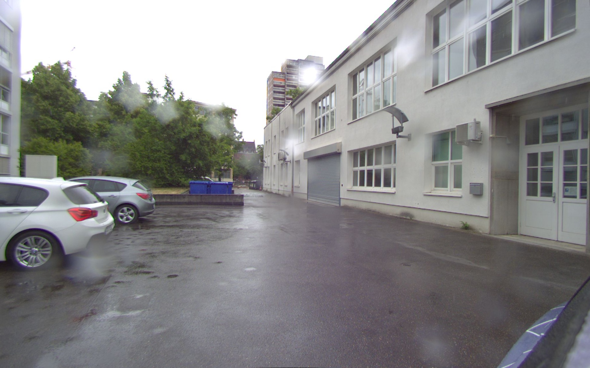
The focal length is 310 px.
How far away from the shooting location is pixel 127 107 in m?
36.1

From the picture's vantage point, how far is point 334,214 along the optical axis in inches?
515

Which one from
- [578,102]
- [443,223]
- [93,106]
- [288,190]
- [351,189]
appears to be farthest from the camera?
[93,106]

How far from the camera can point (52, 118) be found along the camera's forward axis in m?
32.2

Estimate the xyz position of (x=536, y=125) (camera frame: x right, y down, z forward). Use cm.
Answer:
(730, -157, 906)

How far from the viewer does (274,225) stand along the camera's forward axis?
10.1 m

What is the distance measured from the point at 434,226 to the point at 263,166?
107ft

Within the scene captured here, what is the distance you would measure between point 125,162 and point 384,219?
18760mm

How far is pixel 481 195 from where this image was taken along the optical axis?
882 centimetres

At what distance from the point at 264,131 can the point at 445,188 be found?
35.4 meters

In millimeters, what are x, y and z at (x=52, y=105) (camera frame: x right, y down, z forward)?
(-25428, -7713, 32547)

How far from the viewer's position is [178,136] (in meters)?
23.0

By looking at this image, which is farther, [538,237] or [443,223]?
[443,223]

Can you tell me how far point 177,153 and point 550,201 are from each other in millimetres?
23492

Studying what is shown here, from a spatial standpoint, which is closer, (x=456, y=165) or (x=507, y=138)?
(x=507, y=138)

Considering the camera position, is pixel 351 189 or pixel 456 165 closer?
pixel 456 165

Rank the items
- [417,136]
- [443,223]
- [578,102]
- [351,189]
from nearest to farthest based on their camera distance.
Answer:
1. [578,102]
2. [443,223]
3. [417,136]
4. [351,189]

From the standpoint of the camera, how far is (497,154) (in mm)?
8437

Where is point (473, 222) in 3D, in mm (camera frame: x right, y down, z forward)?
(5439, 1219, 9112)

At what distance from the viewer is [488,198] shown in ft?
28.2

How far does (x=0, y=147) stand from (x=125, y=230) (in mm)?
20191

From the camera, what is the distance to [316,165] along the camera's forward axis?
22.5 m

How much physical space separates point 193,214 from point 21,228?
8108mm
